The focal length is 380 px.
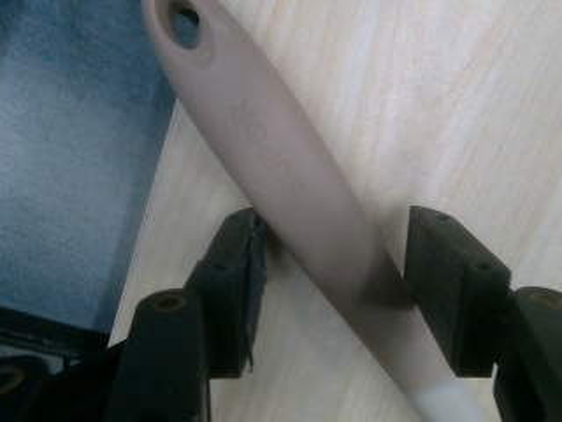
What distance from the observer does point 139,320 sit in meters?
0.061

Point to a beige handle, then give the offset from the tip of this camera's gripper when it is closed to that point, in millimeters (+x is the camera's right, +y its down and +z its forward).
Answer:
(299, 192), offset (-10, -11, -19)

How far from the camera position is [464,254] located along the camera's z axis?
0.068 meters

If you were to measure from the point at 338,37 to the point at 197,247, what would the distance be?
0.222ft

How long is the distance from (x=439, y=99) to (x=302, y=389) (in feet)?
0.313

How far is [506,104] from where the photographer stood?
10.2 centimetres

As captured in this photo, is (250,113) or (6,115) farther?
(6,115)

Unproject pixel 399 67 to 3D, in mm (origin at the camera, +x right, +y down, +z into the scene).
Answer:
(32, -38, 99)

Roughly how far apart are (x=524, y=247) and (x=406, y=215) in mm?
39

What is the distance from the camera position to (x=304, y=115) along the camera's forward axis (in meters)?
0.093

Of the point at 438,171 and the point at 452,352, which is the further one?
the point at 438,171

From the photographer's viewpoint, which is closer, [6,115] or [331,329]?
[331,329]

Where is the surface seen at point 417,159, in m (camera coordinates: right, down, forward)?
(0.038, -0.015, 0.105)

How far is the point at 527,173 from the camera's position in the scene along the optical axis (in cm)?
10.6

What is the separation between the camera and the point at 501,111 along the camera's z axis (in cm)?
10.2

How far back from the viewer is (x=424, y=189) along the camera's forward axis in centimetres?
10.7

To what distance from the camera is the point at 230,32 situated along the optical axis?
86 millimetres
